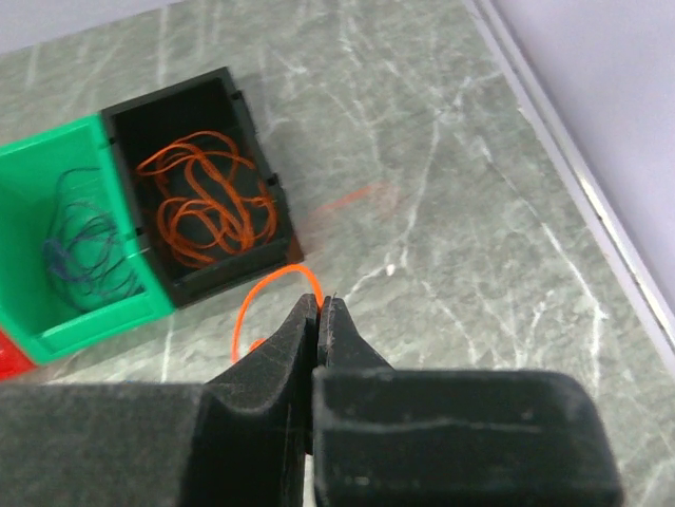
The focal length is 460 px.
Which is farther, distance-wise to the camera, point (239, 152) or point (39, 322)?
point (239, 152)

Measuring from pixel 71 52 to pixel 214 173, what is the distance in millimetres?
241

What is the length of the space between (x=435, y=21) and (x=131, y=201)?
0.383m

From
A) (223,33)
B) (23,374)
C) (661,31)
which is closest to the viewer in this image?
(661,31)

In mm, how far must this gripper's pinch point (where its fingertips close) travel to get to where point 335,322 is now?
35

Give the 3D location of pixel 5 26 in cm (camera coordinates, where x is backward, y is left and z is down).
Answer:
(-49.4, 36.0, -24.6)

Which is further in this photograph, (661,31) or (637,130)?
(637,130)

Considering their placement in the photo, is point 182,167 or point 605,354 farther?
point 182,167

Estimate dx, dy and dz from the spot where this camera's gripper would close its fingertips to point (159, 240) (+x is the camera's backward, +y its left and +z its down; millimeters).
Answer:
(-245, 149, -29)

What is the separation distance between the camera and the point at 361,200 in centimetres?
45.3

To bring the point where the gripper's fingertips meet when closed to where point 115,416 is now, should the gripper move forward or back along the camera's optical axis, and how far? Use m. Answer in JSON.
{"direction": "back", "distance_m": 0.117}

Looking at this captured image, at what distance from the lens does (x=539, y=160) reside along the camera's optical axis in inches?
18.13

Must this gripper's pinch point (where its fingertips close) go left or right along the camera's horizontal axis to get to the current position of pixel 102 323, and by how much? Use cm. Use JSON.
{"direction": "left", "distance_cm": 19.1}

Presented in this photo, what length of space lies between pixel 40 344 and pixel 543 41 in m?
0.578

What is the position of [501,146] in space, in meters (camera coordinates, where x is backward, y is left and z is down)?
(-0.467, -0.168, -0.110)

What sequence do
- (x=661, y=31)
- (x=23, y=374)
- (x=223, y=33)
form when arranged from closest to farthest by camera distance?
(x=661, y=31) → (x=23, y=374) → (x=223, y=33)

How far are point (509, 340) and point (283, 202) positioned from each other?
235 millimetres

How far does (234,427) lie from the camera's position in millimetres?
42

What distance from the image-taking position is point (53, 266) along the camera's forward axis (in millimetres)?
433

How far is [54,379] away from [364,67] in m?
0.435

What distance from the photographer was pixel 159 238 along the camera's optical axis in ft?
1.309

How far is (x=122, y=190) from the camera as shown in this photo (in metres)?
0.375

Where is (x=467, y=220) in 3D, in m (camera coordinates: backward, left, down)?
(-0.443, -0.127, -0.032)

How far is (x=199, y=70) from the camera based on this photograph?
504 millimetres

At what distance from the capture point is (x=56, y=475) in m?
0.030

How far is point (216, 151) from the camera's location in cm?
45.7

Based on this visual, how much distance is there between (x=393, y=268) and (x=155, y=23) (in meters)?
0.394
